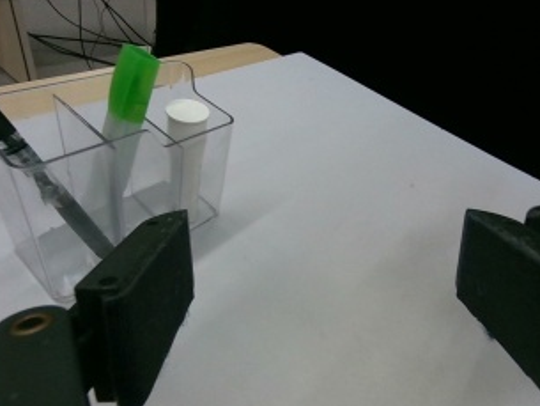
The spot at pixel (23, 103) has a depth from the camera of 8.2 inches.
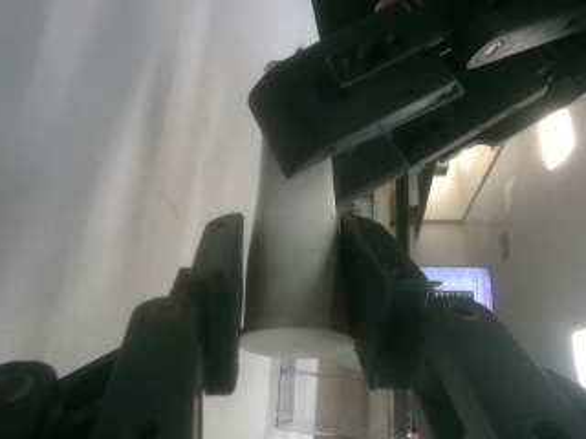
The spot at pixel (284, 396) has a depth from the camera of 12.2 inches.
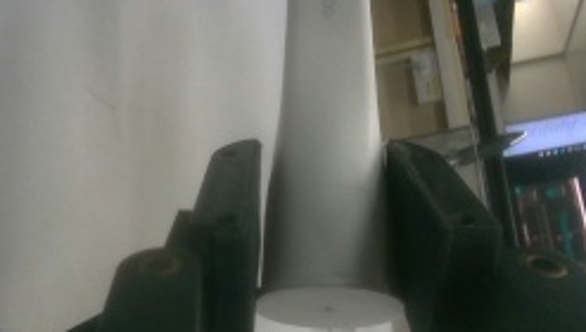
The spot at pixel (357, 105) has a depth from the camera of 3.5 inches.
